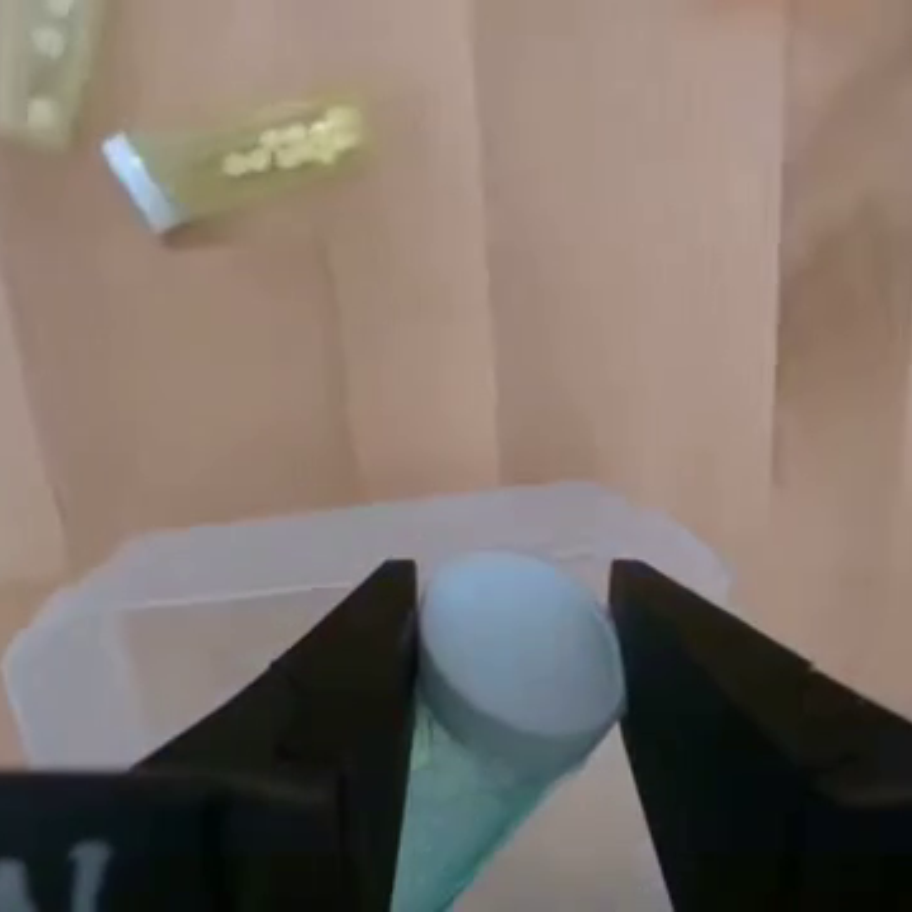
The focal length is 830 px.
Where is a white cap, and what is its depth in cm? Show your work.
Location: (520, 675)
Edges: (521, 556), (521, 766)
Size in the image = 766 - 556 = 210 px
Real size: about 2.6 cm
Distance = focal length * real size / size in the image = 830 * 2.6 / 210 = 10.3 cm
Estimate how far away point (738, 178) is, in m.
0.255
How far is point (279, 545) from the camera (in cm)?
26.2
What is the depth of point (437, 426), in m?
0.267
